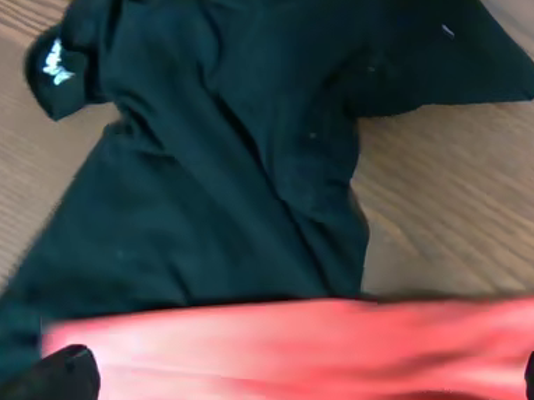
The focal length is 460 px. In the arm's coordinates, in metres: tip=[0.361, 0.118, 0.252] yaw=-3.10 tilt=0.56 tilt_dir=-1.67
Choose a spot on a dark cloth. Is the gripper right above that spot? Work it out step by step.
Dark cloth: at (243, 49)
Going straight down, the gripper lands at: (281, 283)
Offset right in the image: about -0.033 m
Offset up in the image: about 0.176 m
Image right, in the arm's axes = (cos(yaw), sin(yaw)) = (cos(-3.10), sin(-3.10)) = (-0.999, -0.042)
Image up, in the arm's axes = (-sin(yaw), cos(yaw)) = (0.042, -0.999)
Move = offset right * image right + offset up * image up = -0.033 * (-0.999, -0.042) + 0.176 * (0.042, -0.999) = (0.040, -0.174) m
Goal = tip + move = (0.361, 0.118) + (0.040, -0.174) = (0.401, -0.056) m
Distance to move = sqrt(0.040^2 + (-0.174)^2) = 0.179 m
Lined up (within 0.02 m)? 0.179 >= 0.02, so no
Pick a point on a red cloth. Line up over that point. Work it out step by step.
Red cloth: at (333, 378)
Going straight down, the gripper lands at: (281, 283)
Offset right in the image: about 0.041 m
Offset up in the image: about -0.072 m
Image right, in the arm's axes = (cos(yaw), sin(yaw)) = (cos(-3.10), sin(-3.10)) = (-0.999, -0.042)
Image up, in the arm's axes = (-sin(yaw), cos(yaw)) = (0.042, -0.999)
Move = offset right * image right + offset up * image up = 0.041 * (-0.999, -0.042) + (-0.072) * (0.042, -0.999) = (-0.044, 0.070) m
Goal = tip + move = (0.361, 0.118) + (-0.044, 0.070) = (0.317, 0.188) m
Distance to move = sqrt((-0.044)^2 + 0.070^2) = 0.083 m
Lined up before moving (within 0.02 m)? 0.083 >= 0.02, so no
